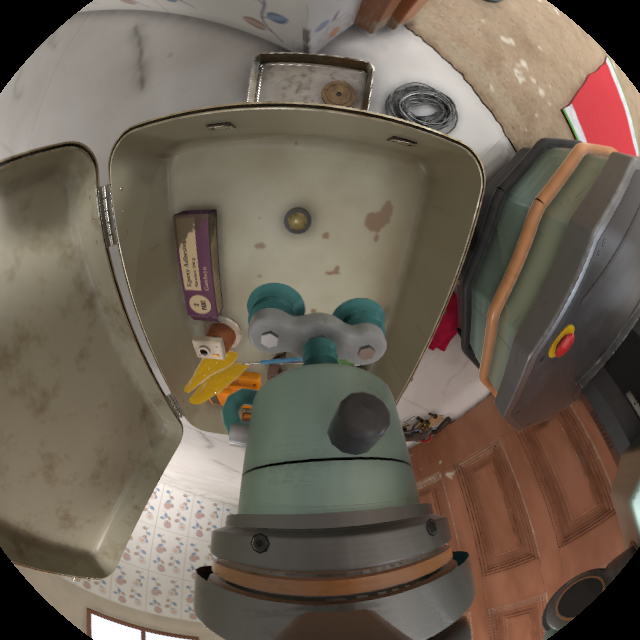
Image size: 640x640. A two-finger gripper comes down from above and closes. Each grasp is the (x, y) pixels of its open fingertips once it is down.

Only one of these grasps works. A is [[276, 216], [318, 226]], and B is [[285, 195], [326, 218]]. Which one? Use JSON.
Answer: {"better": "A", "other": "slips"}

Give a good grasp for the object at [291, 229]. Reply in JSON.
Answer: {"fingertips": [[278, 214], [317, 224]]}

